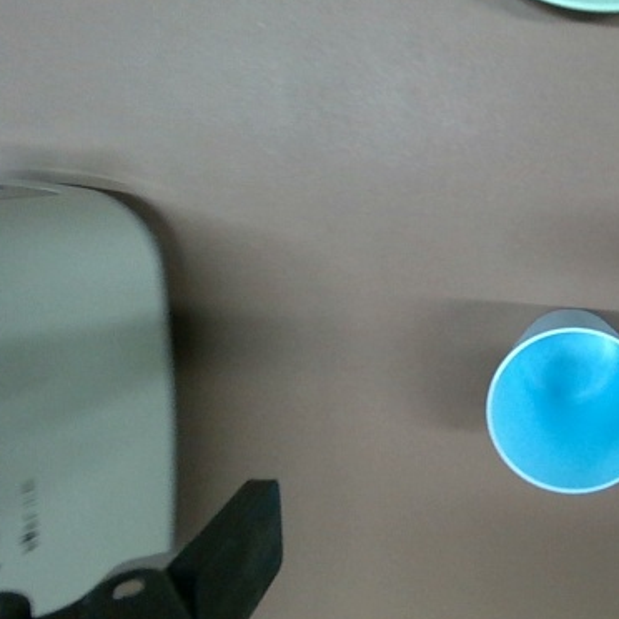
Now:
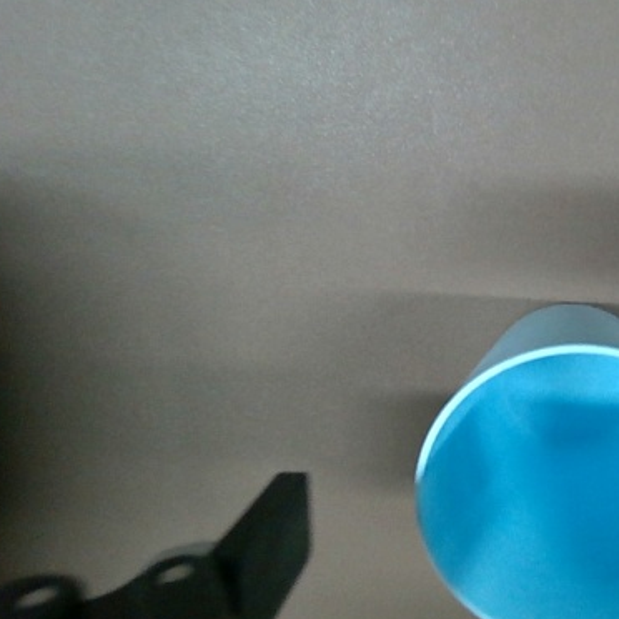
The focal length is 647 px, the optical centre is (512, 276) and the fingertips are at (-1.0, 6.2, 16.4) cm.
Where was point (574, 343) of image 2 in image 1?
[572, 327]
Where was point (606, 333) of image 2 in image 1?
[593, 325]
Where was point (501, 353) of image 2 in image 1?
[526, 338]
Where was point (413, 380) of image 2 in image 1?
[470, 360]
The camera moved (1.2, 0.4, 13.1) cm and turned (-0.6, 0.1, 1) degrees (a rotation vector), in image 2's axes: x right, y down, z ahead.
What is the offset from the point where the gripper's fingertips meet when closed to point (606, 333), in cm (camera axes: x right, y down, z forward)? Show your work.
In image 1: (593, 325)
Lens distortion: small
With the camera's turn undone = (593, 325) rotated by (0.6, -0.1, -1) degrees = (593, 317)
Parallax in y = 317 − 333 = -16 px
Pixels from centre = 317 − 276 = 41 px
Depth = (focal length × move down − pixels from centre × move ahead) ÷ parallax = (647 × 0.4 − 41 × 13.1) ÷ (-16) = (258.8 − 537.1) ÷ (-16) = -278.3 ÷ (-16) = 17.4 cm
Right of the camera = (x − centre x) × depth ÷ focal length = (606 − 512) × 17.4 ÷ 647 = 2.5 cm
Down from the camera = (y − centre y) × depth ÷ focal length = (333 − 276) × 17.4 ÷ 647 = 1.5 cm
Offset = (right, down, depth) − fingertips = (2.5, 1.5, 17.4) − (-1.0, 6.2, 16.4) = (3.5, -4.7, 1.0) cm
Between the fingers? no
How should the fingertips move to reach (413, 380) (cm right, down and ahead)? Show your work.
In image 1: (470, 360)
Lens distortion: small
With the camera's turn undone = (470, 360) rotated by (0.6, -0.1, -1) degrees = (470, 354)
Parallax in x = 470 − 413 = 57 px
Pixels from centre = 470 − 512 = -42 px
Depth = (focal length × move right − pixels from centre × move ahead) ÷ parallax = (647 × 1.2 − (-42) × 13.1) ÷ 57 = (776.4 − (-550.2)) ÷ 57 = 1326.6 ÷ 57 = 23.3 cm
Right of the camera = (x − centre x) × depth ÷ focal length = (413 − 512) × 23.3 ÷ 647 = -3.6 cm
Down from the camera = (y − centre y) × depth ÷ focal length = (380 − 276) × 23.3 ÷ 647 = 3.7 cm
Offset = (right, down, depth) − fingertips = (-3.6, 3.7, 23.3) − (-1.0, 6.2, 16.4) = (-2.6, -2.5, 6.9) cm
Between the fingers? no
